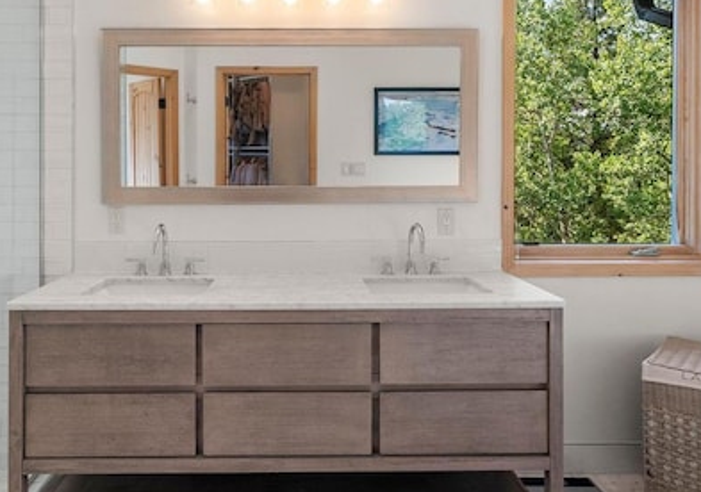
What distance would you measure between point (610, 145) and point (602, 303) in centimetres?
69

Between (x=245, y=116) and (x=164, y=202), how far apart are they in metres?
0.47

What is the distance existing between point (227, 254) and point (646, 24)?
2.02 m

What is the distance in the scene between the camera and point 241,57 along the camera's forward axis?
109 inches

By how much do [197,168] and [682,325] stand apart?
6.77 feet

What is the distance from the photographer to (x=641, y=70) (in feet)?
10.2

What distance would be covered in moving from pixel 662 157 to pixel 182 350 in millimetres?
2200

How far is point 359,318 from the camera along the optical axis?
7.29ft

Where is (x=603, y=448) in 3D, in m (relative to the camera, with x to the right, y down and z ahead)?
(1.02, 0.82, 3.04)

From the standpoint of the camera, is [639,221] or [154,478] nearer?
[154,478]

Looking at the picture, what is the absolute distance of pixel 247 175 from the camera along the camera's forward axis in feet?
9.18

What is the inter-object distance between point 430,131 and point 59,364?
1633 millimetres

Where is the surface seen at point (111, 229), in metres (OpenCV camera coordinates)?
(-0.96, -0.07, 2.79)

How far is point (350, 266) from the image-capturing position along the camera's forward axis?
2.89 metres

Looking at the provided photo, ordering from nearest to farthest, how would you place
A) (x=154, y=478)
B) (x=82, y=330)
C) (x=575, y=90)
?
1. (x=82, y=330)
2. (x=154, y=478)
3. (x=575, y=90)

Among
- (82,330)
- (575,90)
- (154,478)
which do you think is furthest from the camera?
(575,90)

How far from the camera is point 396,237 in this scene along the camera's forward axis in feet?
9.50

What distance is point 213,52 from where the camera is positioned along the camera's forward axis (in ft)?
9.06

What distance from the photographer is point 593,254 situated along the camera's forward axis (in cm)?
311

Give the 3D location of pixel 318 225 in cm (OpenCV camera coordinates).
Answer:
(-13, -8, 287)

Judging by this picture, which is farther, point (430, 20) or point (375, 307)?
point (430, 20)

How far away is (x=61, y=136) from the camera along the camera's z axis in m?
2.74

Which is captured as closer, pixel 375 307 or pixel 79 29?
pixel 375 307
